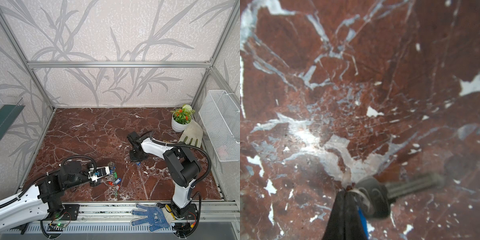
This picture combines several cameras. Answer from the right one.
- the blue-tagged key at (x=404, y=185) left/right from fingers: right: 0.04 metres
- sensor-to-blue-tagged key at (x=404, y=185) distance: 0.09 metres
